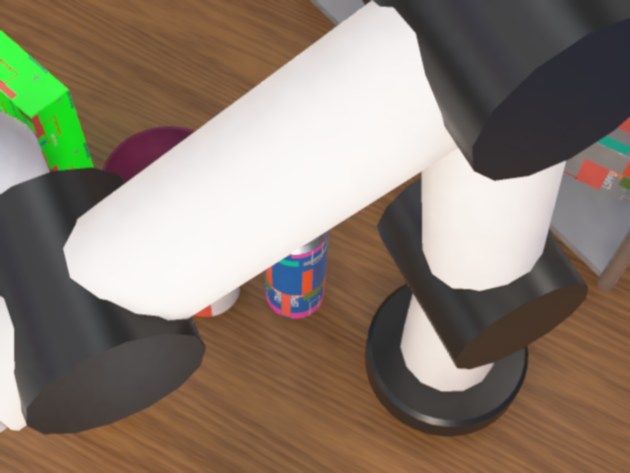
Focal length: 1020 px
<question>Not the pixel distance, the real one: how far is point (88, 159) from point (393, 430)? Tell me briefly.</question>
<answer>~356 millimetres</answer>
<question>Not the pixel distance, the real one: how far is point (570, 236) from point (430, 379)? Tell me briefly.</question>
<answer>~215 millimetres</answer>
<question>Not the pixel distance, the real one: how far is point (131, 68) from point (355, 222)? Tell me briefly.</question>
<answer>~285 millimetres</answer>
